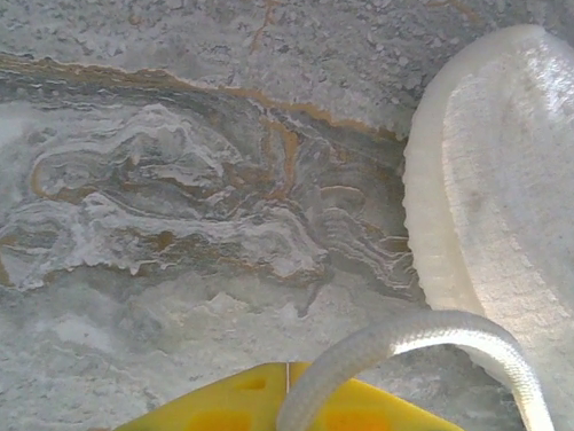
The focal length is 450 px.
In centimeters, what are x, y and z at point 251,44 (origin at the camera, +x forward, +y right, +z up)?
(13.9, -1.1, 5.3)

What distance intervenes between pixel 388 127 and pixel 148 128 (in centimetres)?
7.8

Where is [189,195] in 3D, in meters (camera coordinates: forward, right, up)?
(0.138, -0.030, 0.006)

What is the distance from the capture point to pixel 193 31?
134mm

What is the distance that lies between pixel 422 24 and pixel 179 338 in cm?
13.1

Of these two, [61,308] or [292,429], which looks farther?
[61,308]

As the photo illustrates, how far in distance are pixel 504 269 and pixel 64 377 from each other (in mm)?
136

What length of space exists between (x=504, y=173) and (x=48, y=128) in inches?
5.13

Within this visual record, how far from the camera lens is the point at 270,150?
143mm

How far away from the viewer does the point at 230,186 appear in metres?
0.141

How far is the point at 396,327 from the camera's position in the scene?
6.6cm

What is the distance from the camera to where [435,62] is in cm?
15.6

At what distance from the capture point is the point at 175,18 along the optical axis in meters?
0.132

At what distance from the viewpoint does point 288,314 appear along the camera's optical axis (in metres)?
0.149

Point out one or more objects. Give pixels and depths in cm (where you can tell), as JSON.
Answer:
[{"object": "white lace", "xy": [413, 339]}, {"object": "shoe", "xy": [533, 208], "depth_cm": 13.0}]

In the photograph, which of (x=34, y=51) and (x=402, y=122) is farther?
(x=402, y=122)

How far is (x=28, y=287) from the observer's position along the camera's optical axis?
0.128 m

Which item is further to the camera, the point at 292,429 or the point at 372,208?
the point at 372,208
